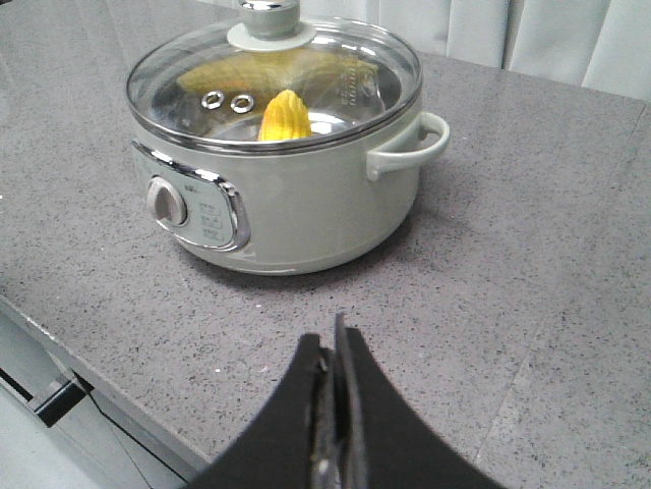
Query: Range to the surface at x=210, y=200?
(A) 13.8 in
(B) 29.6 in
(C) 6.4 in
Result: A
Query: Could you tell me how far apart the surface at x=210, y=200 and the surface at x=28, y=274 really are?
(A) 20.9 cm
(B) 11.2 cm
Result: A
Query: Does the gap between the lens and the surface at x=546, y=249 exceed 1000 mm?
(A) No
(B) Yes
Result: A
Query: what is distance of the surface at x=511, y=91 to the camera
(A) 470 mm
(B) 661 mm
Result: B
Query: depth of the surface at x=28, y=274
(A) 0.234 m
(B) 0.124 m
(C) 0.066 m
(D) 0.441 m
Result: D
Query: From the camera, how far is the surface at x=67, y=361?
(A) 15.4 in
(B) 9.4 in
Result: A
